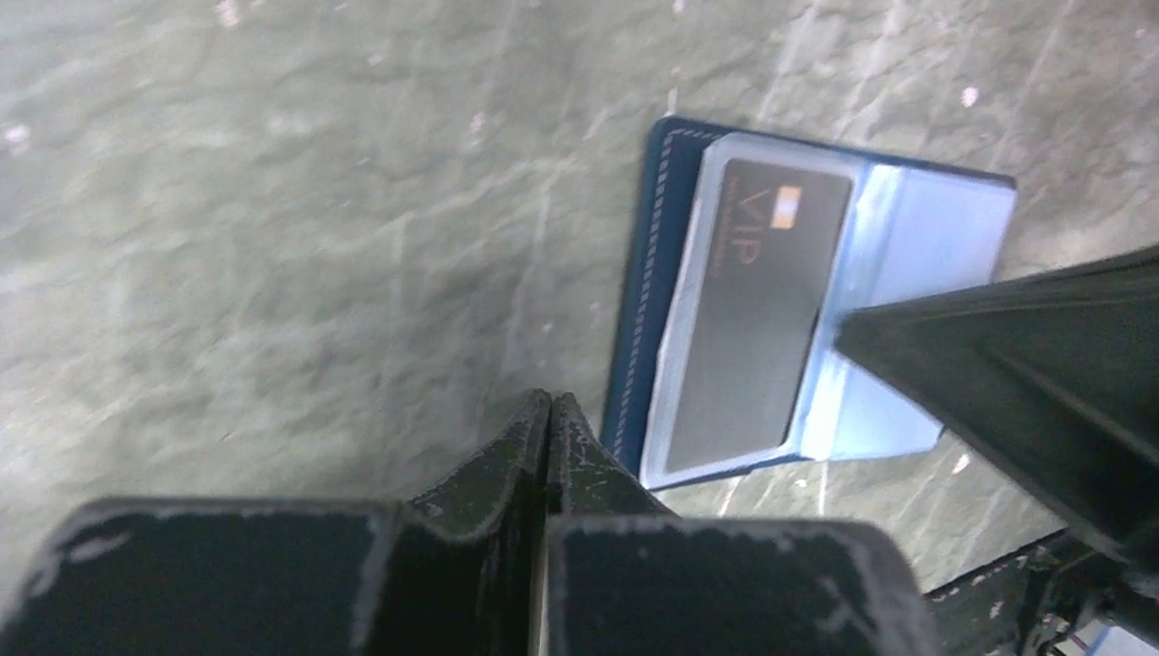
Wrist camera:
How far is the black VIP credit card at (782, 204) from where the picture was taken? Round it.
I'd say 6 inches.
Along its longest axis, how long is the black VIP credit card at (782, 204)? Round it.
Around 3 inches long.
